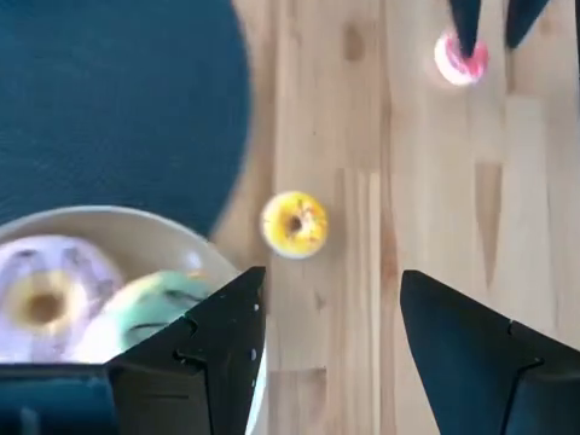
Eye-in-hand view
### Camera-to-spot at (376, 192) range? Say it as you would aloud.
Three hundred thirty-one millimetres.

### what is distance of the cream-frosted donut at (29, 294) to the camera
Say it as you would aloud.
Two hundred twenty-four millimetres.

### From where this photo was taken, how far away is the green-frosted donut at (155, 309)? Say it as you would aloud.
Two hundred twenty-four millimetres.

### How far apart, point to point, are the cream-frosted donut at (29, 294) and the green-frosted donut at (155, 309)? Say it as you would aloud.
Seventy millimetres.

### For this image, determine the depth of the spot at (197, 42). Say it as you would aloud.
Three hundred seven millimetres.

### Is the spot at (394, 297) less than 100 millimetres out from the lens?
No.

